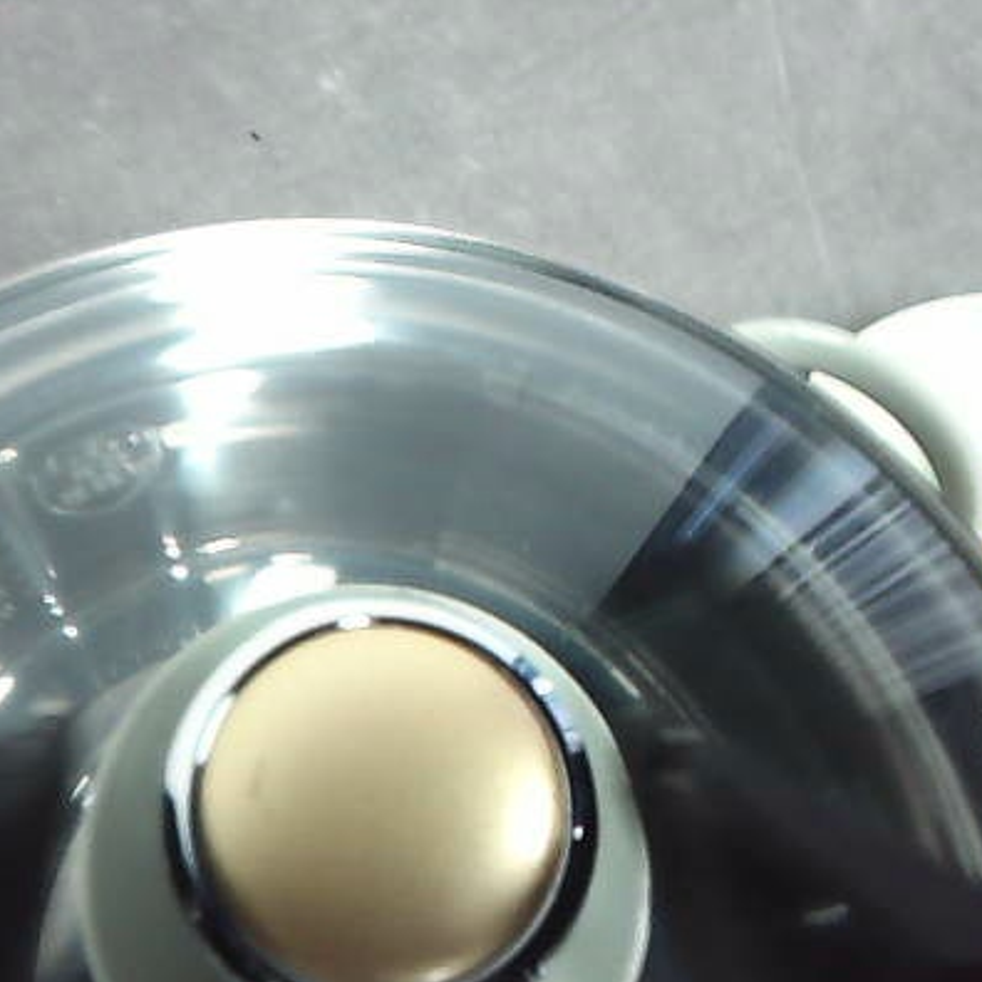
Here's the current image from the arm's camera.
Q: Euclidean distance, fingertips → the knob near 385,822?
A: about 2.1 in
